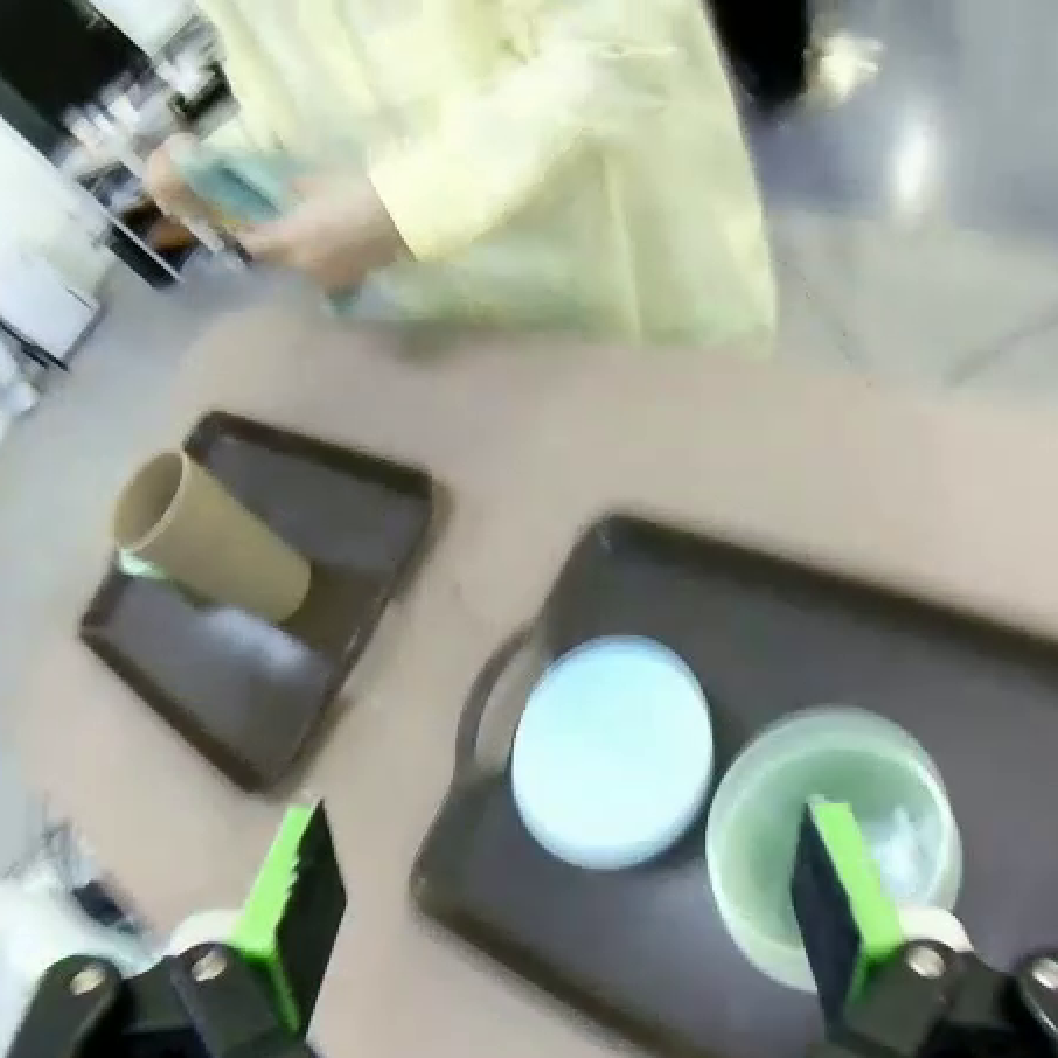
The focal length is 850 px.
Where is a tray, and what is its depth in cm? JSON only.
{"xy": [1054, 741], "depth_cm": 39.1}
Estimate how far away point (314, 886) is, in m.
0.13
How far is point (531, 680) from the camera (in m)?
0.54
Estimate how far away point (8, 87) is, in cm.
248.4
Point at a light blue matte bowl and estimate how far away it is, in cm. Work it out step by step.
Location: (615, 753)
Edge pixels: (613, 638), (613, 867)
Span in pixels = 867 − 638 = 229 px
Physical span ≈ 12.6 cm
Depth = focal length × physical span / span in pixels = 850 × 12.6 / 229 = 46.8 cm
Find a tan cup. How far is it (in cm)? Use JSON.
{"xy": [178, 519], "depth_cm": 54.8}
